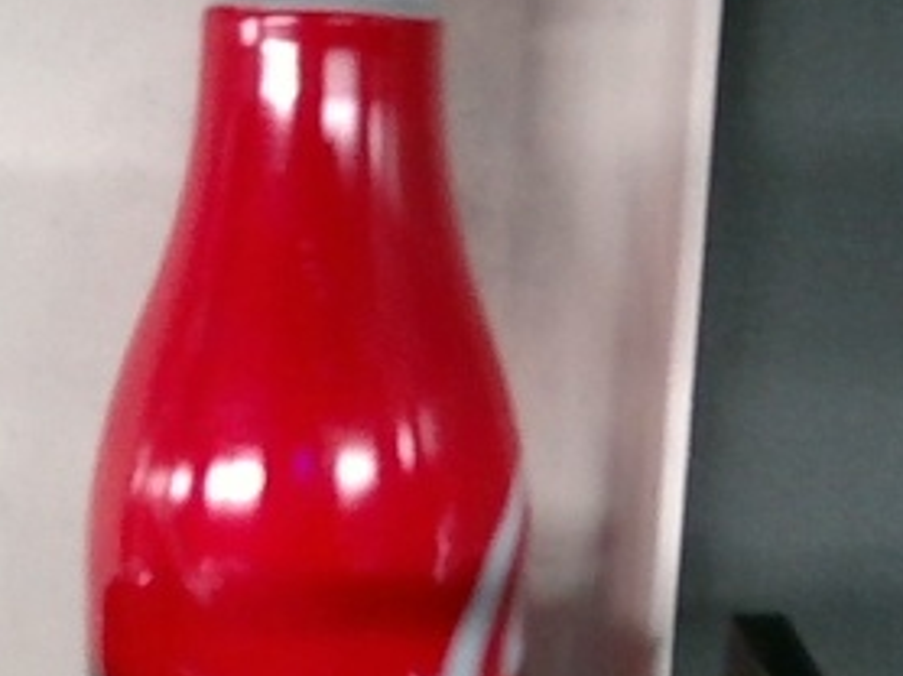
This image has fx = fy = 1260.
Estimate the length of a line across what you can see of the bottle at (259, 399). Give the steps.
Actual span ≈ 4.6 cm
Edges: (115, 399), (505, 399)
Apparent span = 505 − 115 = 390 px
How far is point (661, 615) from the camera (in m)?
0.18
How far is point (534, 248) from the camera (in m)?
0.18
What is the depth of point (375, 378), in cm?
13.9
